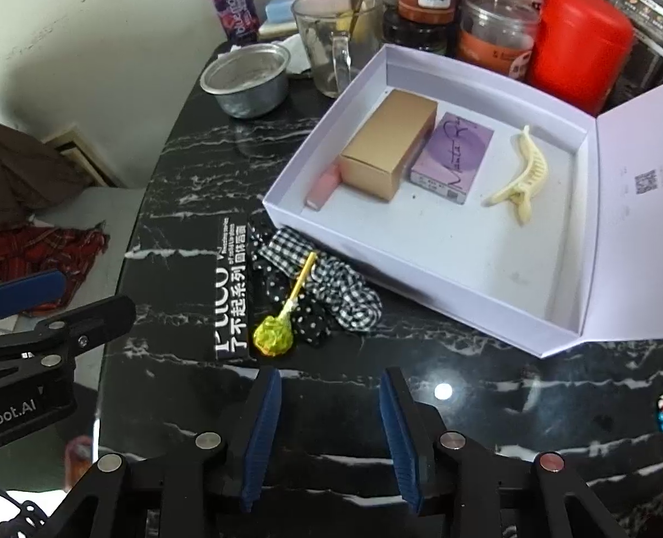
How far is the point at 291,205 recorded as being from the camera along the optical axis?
0.251 m

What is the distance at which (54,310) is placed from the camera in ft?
1.879

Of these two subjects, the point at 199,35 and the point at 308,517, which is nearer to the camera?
the point at 308,517

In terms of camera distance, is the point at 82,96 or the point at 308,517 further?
the point at 82,96

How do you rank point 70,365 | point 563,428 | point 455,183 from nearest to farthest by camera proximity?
point 70,365 → point 563,428 → point 455,183

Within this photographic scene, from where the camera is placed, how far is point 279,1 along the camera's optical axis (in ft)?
1.162

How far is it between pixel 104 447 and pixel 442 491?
11.52 inches

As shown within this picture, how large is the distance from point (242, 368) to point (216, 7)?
1.574 feet

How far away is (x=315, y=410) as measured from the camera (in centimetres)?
21.6

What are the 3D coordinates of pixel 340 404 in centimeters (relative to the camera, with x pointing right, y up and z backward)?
(0.6, -9.1, -21.6)

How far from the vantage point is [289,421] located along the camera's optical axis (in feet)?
0.705

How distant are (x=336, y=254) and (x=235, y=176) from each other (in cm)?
14.2

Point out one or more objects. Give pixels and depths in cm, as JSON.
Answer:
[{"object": "open lavender box", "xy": [475, 263], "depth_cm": 24.0}, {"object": "gold carton", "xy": [390, 150], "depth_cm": 24.3}, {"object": "pink stick", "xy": [324, 186], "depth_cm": 27.0}, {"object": "purple carton", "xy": [453, 159], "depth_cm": 26.1}, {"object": "cream hair clip", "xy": [536, 173], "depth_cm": 24.5}, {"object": "long black PUCO box", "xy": [230, 290], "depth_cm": 23.9}]

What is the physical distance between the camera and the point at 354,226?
264 millimetres

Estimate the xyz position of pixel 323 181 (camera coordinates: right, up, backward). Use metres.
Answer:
(-0.006, 0.071, -0.271)

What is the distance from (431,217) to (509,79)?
163 millimetres

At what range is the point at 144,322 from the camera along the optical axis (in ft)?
0.849

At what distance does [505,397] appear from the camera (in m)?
0.202
